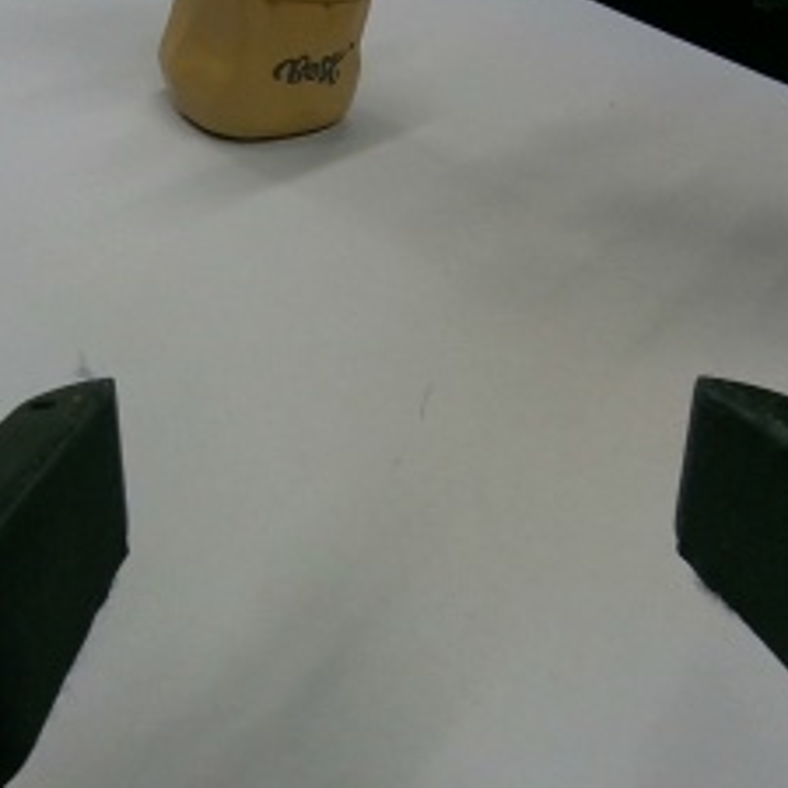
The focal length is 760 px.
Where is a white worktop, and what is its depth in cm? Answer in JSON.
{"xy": [425, 299], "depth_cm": 26.4}
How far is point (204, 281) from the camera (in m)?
0.250
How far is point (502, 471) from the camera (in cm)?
21.5
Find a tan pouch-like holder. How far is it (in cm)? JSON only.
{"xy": [271, 43], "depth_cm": 28.9}
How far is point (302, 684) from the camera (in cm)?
16.2
